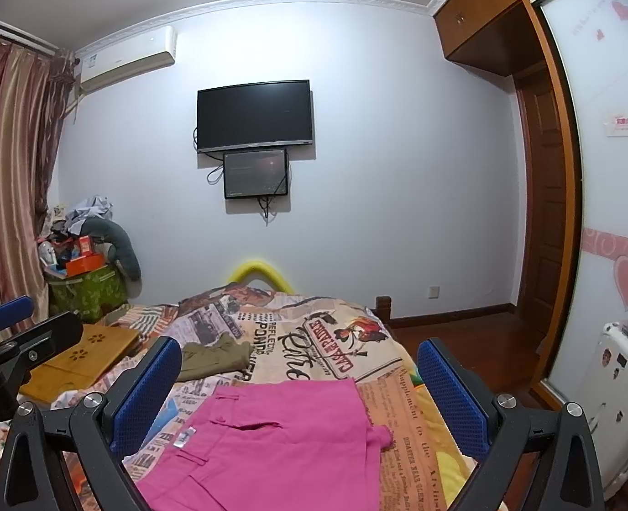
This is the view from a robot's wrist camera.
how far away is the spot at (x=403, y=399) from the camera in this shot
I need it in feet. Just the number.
1.7

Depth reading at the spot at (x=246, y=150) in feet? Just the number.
5.4

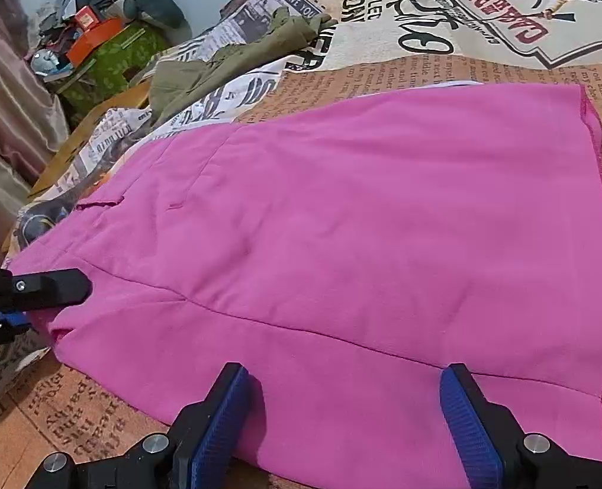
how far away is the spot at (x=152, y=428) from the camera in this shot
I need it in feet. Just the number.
0.4

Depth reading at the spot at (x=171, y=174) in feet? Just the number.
0.7

